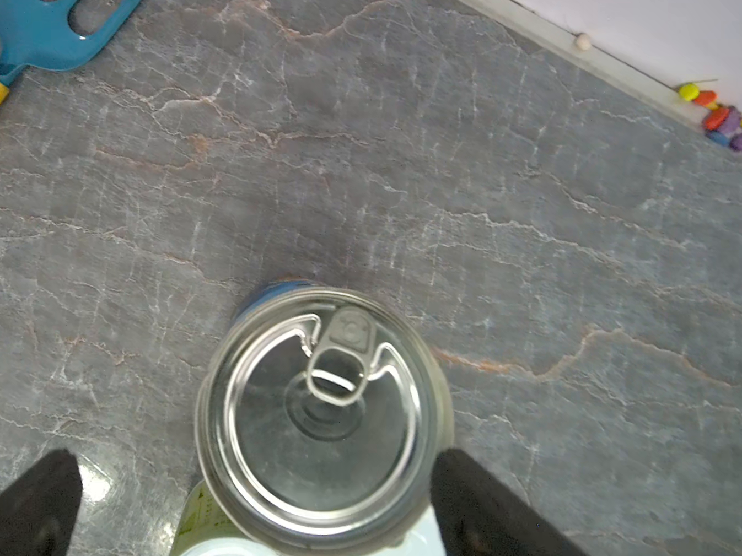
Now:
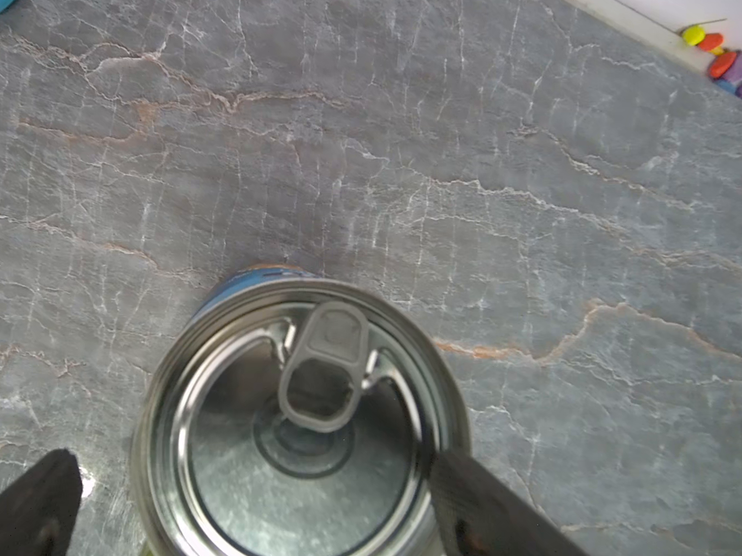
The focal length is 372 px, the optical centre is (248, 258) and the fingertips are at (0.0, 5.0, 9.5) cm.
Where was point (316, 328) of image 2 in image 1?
[336, 326]
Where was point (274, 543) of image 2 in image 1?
[298, 489]
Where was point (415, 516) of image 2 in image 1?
[409, 476]
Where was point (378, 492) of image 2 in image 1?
[380, 456]
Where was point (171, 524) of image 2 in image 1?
[221, 467]
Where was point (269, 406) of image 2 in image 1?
[298, 383]
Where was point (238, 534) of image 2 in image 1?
[270, 480]
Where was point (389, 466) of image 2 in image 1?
[389, 436]
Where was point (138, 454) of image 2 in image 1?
[200, 414]
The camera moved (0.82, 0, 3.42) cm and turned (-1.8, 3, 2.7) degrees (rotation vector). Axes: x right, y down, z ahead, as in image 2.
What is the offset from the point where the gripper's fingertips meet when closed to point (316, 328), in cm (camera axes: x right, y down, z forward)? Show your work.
Same point in image 1: (336, 326)
Lens distortion: small
With the camera's turn undone = (336, 326) rotated by (1.8, -3, -2.7) degrees = (318, 310)
Shift in y = 310 - 328 = -18 px
Pixels from centre = 310 - 258 = 52 px
Depth = (focal length · move down - pixels from centre · move ahead) / shift = (372 · 0 - 52 · 3.42) / (-18) = (0 - 177.84) / (-18) = -177.84 / (-18) = 9.9 cm
Right of the camera ≈ 1.8 cm
Down from the camera ≈ 1.7 cm
Offset = (right, down, depth) - fingertips = (1.8, 1.7, 9.9) - (0.0, 5.0, 9.5) = (1.8, -3.3, 0.4) cm
Between the fingers? no
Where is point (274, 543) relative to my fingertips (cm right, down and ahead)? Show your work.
Same point in image 1: (298, 489)
Lens distortion: small
With the camera's turn undone = (298, 489) rotated by (1.8, -3, -2.7) degrees = (288, 470)
Shift in y = 470 - 543 = -73 px
Pixels from centre = 470 - 258 = 212 px
Depth = (focal length · move down - pixels from centre · move ahead) / shift = (372 · 0 - 212 · 3.42) / (-73) = (0 - 725.04) / (-73) = -725.04 / (-73) = 9.9 cm
Right of the camera ≈ 0.7 cm
Down from the camera ≈ 7.1 cm
Offset = (right, down, depth) - fingertips = (0.7, 7.1, 9.9) - (0.0, 5.0, 9.5) = (0.7, 2.1, 0.4) cm
Between the fingers? no
